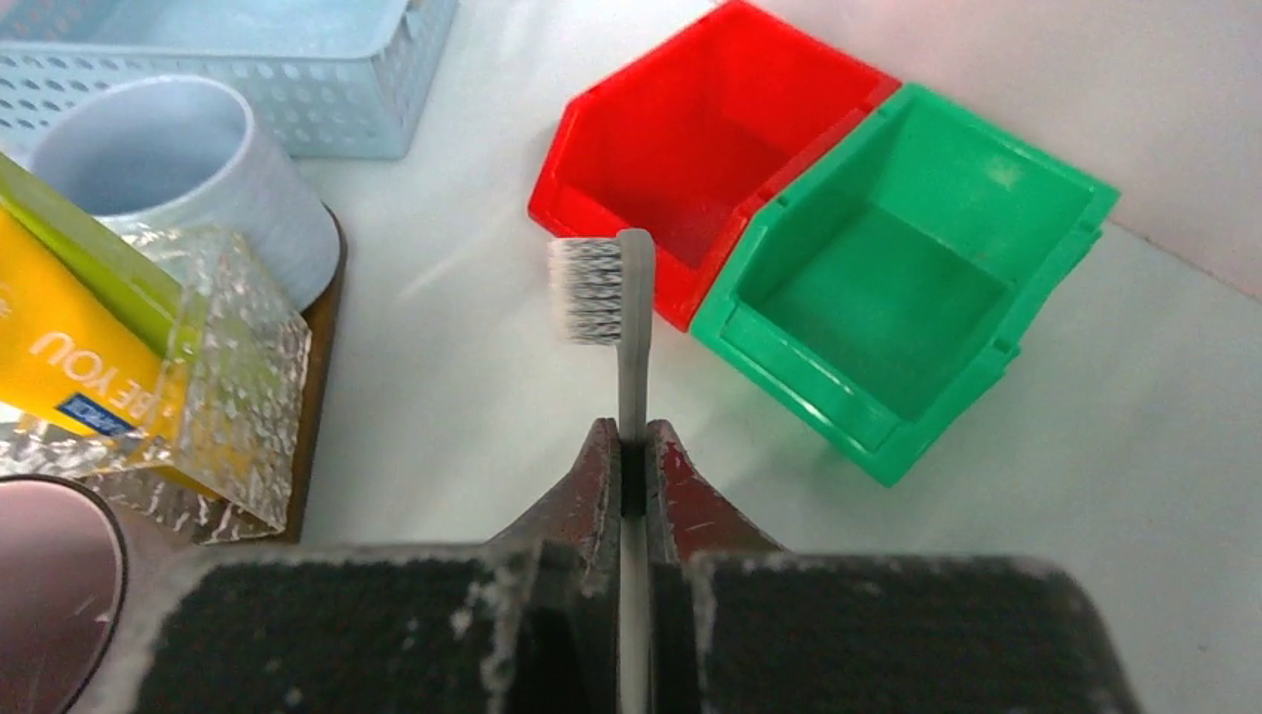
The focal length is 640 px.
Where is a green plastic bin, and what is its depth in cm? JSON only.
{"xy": [901, 261], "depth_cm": 37.5}
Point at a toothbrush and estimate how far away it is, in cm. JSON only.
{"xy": [597, 267], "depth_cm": 10.3}
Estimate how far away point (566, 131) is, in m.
0.339
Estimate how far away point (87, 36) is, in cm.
47.9
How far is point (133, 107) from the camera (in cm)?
29.3
